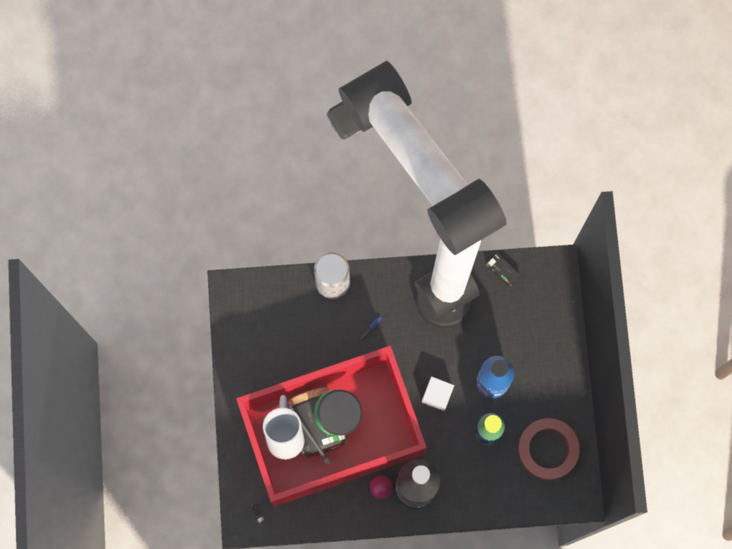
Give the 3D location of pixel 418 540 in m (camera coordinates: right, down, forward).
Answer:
(0.123, 0.620, 3.825)

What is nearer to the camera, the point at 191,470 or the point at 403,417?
the point at 403,417

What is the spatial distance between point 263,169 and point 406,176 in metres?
0.351

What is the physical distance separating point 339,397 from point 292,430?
4.52 inches

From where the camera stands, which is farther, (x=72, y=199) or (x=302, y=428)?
(x=72, y=199)

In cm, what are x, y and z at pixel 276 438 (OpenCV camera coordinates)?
(-16.6, 30.4, 303.7)

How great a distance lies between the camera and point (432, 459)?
10.210 ft

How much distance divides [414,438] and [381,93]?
735mm

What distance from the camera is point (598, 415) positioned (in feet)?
10.079

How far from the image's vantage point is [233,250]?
397.2 centimetres

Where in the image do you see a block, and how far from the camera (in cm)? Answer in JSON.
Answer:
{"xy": [437, 393], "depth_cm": 309.2}

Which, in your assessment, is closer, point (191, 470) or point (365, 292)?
point (365, 292)

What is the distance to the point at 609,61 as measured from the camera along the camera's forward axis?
4076 millimetres

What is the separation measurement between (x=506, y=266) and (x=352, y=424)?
0.445 meters

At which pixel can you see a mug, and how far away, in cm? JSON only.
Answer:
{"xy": [283, 432], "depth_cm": 304.1}

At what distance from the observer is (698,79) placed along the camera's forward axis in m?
4.066

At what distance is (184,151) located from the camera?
4.025m

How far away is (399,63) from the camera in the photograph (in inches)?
160.36

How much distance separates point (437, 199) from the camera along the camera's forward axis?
2527mm
